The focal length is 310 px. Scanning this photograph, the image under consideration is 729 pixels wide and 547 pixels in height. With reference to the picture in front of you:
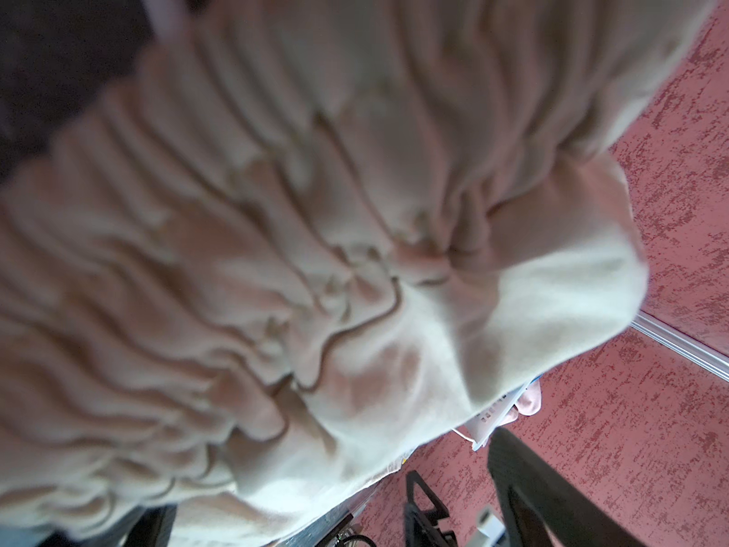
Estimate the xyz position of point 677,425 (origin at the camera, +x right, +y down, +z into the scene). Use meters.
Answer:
(0.682, 0.313, 0.741)

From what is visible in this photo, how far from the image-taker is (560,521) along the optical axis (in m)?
0.070

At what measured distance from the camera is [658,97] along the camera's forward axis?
376 mm

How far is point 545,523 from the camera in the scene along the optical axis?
75 millimetres

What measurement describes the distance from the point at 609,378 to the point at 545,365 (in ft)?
2.988

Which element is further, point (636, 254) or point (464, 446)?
point (464, 446)

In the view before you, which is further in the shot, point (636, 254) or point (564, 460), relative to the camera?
point (564, 460)

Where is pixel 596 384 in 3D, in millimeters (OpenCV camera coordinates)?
(559, 252, 804)

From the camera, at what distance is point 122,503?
2.47 inches

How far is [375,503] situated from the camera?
0.879 m

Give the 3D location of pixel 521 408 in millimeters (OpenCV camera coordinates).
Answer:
(267, 218, 559)

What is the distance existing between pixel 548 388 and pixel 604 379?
0.122 m

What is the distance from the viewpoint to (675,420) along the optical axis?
2.441 ft

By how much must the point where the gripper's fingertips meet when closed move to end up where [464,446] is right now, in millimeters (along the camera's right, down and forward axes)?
(271, 381, 754)

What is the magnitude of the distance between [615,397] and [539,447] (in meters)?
0.208

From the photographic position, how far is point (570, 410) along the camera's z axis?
804 millimetres

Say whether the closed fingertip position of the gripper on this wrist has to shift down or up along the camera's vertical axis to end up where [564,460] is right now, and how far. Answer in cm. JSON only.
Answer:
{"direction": "down", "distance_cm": 36.6}

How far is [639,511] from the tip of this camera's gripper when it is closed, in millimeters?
963

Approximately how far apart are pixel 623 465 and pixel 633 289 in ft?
3.044

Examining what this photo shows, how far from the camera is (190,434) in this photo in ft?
0.201

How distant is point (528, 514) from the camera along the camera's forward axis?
3.36 inches

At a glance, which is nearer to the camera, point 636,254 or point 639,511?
point 636,254

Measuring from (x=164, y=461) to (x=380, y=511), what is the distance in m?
1.002

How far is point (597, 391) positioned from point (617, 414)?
54 millimetres
